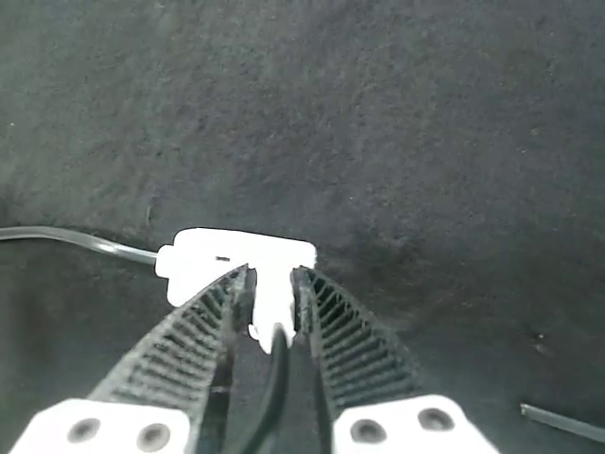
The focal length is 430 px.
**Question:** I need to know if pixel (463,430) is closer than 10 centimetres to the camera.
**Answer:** yep

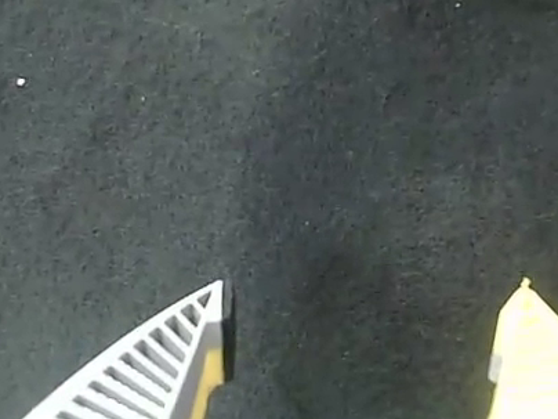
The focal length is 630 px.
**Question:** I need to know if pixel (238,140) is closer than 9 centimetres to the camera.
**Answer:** nope

